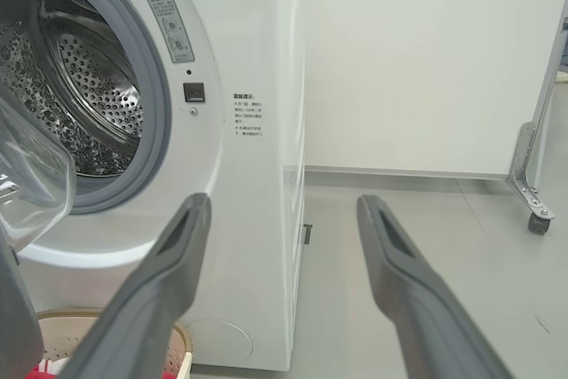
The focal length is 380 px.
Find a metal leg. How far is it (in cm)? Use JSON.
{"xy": [540, 219], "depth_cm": 85.0}
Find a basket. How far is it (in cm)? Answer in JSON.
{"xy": [66, 325], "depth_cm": 51.7}
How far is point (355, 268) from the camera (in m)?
0.77
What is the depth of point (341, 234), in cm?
87.4
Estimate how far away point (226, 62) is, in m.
0.34
